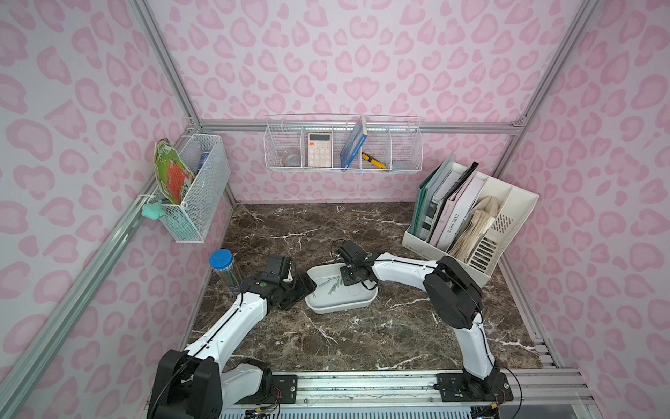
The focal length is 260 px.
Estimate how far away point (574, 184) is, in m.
0.789
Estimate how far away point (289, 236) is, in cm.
111.0
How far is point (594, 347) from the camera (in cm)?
73.7
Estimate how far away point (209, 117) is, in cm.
95.7
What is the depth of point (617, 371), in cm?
67.4
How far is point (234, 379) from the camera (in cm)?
54.4
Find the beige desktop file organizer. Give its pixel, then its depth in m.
(466, 215), 0.877 m
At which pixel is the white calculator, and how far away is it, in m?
(319, 144), 0.970 m
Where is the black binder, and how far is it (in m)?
(446, 184), 0.940 m
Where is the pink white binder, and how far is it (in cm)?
(458, 201), 86.2 cm
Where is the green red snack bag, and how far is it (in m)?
(172, 172), 0.769 m
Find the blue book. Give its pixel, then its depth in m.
(355, 144), 0.890 m
